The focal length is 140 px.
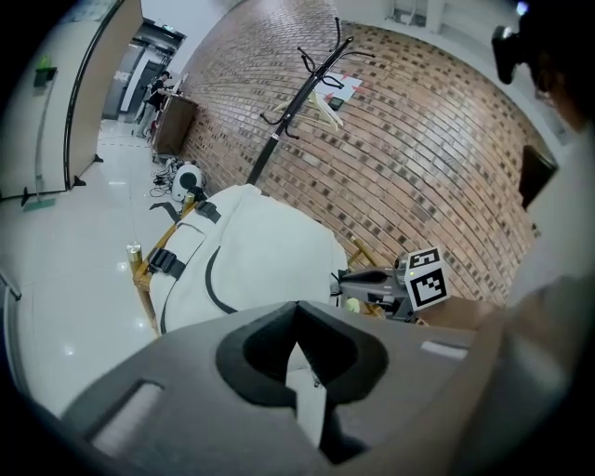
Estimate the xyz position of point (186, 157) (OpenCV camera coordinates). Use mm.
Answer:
(-1674, -1189, 1619)

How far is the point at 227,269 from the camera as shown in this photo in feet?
0.667

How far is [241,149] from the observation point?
1117 millimetres

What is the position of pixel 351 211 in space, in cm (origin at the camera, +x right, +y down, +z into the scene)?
(32.7, -15.1, 81.1)

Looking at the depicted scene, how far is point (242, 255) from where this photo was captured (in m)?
0.229

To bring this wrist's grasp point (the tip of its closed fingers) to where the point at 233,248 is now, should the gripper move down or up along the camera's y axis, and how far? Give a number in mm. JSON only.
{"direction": "up", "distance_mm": 32}

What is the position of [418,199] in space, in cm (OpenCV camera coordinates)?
(67.2, -20.6, 62.5)

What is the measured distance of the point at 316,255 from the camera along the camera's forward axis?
309 mm

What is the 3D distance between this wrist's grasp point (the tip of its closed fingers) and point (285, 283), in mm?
136

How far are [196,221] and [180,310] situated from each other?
15.1cm

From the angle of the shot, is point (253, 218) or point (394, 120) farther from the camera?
point (394, 120)

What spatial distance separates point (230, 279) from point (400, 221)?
85.9cm

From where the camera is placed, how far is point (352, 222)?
2.689 ft

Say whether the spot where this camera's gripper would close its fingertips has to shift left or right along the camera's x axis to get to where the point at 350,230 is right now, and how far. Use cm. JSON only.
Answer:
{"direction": "right", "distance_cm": 31.3}

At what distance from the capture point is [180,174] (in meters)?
1.114

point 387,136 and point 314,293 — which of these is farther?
point 387,136

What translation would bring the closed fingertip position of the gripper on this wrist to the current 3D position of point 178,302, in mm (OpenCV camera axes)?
(-179, 41, 44)

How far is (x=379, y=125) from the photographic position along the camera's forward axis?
2.088ft

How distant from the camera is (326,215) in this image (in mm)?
884

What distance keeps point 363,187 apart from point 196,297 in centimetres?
87.7

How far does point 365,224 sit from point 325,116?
2.036ft

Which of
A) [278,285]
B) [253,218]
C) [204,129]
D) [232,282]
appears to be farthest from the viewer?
[204,129]

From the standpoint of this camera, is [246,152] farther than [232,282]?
Yes

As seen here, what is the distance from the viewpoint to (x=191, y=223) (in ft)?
0.704

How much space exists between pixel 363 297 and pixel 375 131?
91.3 centimetres

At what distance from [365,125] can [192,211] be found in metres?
0.979

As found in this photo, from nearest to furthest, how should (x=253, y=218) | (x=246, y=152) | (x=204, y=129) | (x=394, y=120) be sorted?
1. (x=253, y=218)
2. (x=394, y=120)
3. (x=246, y=152)
4. (x=204, y=129)
